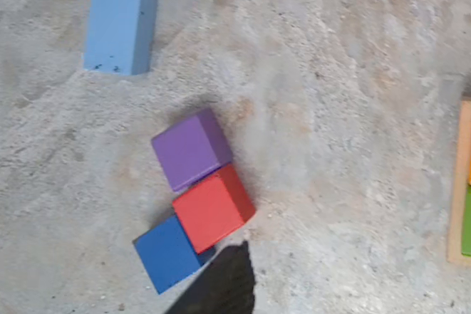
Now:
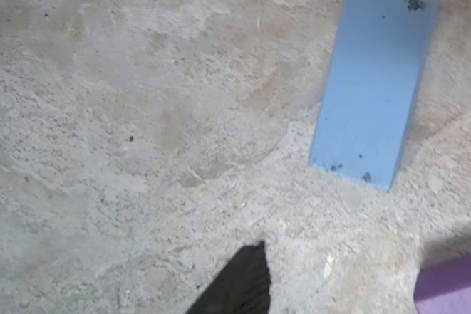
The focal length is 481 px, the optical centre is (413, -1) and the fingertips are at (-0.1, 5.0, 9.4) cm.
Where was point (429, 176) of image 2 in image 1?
[167, 71]
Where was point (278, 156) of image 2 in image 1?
[76, 76]
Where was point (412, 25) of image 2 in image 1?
out of view
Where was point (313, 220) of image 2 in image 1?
[100, 114]
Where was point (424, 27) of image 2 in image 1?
out of view
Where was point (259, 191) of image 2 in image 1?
[66, 101]
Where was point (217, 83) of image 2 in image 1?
[36, 36]
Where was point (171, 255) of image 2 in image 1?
[13, 156]
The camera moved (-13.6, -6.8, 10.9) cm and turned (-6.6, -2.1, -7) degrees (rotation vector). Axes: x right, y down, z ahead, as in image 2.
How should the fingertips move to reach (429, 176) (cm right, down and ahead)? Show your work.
In image 1: (167, 71)
Lens distortion: small
Corrected for the turn = (167, 71) rotated by (6.6, 2.1, 7) degrees = (187, -14)
Disparity in x = 187 - 429 = -242 px
Pixels from centre = 187 - 413 = -226 px
Depth = (focal length * move right - pixels from centre * move ahead) / disparity = (481 * (-13.6) - (-226) * 10.9) / (-242) = (-6541.6 - (-2463.4)) / (-242) = -4078.2 / (-242) = 16.9 cm
Right of the camera: about 0.6 cm
Down from the camera: about 5.8 cm
From the fingertips = (right, down, depth) - fingertips = (0.6, 5.8, 16.9) - (-0.1, 5.0, 9.4) = (0.7, 0.8, 7.5) cm
Is that point where the fingertips would close? no
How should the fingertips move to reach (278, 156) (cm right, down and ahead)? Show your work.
In image 1: (76, 76)
Lens distortion: small
Corrected for the turn = (76, 76) rotated by (6.6, 2.1, 7) degrees = (100, -20)
Disparity in x = 100 - 278 = -178 px
Pixels from centre = 100 - 413 = -313 px
Depth = (focal length * move right - pixels from centre * move ahead) / disparity = (481 * (-13.6) - (-313) * 10.9) / (-178) = (-6541.6 - (-3411.7)) / (-178) = -3129.9 / (-178) = 17.6 cm
Right of the camera: about -4.9 cm
Down from the camera: about 5.3 cm
From the fingertips = (right, down, depth) - fingertips = (-4.9, 5.3, 17.6) - (-0.1, 5.0, 9.4) = (-4.8, 0.3, 8.2) cm
Is that point where the fingertips would close? no
